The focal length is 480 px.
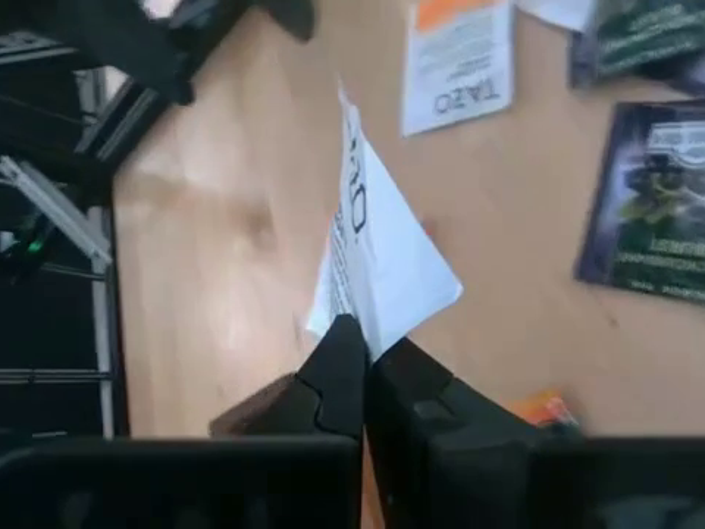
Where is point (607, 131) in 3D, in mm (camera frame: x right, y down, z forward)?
(107, -56, 208)

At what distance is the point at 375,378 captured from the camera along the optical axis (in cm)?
8.2

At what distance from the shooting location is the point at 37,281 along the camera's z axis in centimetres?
220.1

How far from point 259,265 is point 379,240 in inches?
10.05

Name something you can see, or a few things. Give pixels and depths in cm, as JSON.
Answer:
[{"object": "white-and-orange square tea packet", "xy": [378, 252], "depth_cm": 9.3}]

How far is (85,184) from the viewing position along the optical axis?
20.54 inches

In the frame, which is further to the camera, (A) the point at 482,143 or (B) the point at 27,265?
(B) the point at 27,265

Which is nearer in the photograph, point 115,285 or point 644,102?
point 644,102

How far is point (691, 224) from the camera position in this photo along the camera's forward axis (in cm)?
18.4

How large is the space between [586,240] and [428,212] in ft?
0.260

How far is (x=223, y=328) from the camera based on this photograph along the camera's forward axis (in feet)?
1.157

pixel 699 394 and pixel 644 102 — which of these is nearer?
pixel 699 394

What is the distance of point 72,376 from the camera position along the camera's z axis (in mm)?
2125

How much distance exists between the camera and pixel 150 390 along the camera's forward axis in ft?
1.332

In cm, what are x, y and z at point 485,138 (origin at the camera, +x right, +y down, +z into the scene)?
(6.6, -6.3, 24.3)

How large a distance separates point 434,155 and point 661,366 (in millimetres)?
142

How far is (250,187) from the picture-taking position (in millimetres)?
361

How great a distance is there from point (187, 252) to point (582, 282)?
1.024ft
